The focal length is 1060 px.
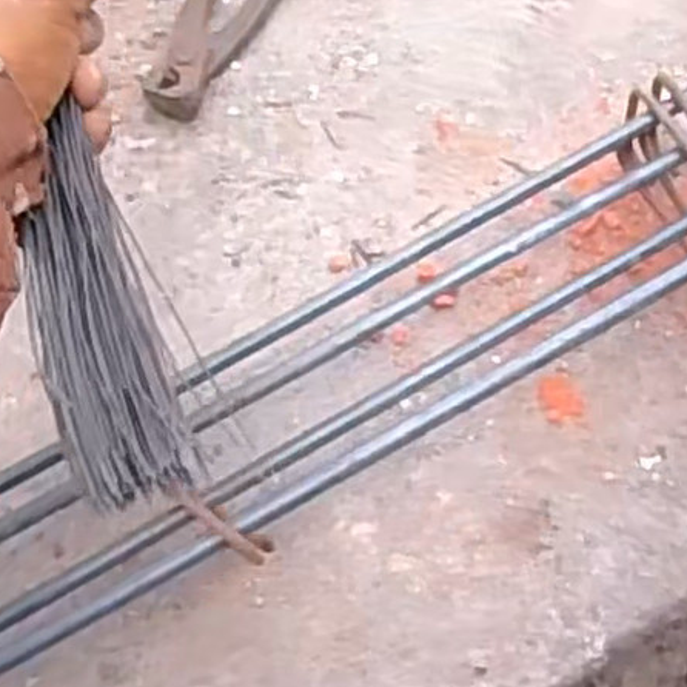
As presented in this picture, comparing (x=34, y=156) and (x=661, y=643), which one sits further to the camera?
(x=661, y=643)

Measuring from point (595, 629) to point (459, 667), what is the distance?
5.7cm

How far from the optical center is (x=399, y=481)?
45.7 cm

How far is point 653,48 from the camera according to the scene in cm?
51.3

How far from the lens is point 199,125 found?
0.53 meters

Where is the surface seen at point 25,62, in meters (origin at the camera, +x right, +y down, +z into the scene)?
(-0.089, -0.079, 0.302)

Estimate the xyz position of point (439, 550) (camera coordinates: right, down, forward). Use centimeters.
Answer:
(4.1, 8.6, 44.8)

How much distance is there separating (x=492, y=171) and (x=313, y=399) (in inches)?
5.48

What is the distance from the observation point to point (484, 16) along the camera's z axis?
533 millimetres

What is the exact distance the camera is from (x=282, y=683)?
1.439 feet

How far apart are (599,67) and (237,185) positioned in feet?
0.62

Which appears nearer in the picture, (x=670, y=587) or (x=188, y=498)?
(x=188, y=498)

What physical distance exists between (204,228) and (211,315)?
0.05m

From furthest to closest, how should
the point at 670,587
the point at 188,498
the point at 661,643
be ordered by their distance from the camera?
the point at 661,643 > the point at 670,587 > the point at 188,498

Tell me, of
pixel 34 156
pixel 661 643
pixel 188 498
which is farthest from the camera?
pixel 661 643

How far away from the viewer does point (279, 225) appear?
1.667ft

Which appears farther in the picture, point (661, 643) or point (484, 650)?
point (661, 643)

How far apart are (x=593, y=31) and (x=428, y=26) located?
0.09 m

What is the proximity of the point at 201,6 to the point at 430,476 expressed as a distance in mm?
265

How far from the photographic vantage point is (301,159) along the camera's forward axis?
20.38 inches

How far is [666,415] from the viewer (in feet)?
1.50

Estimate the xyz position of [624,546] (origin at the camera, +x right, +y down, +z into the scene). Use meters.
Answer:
(0.117, 0.084, 0.438)

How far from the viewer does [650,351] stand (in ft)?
1.52
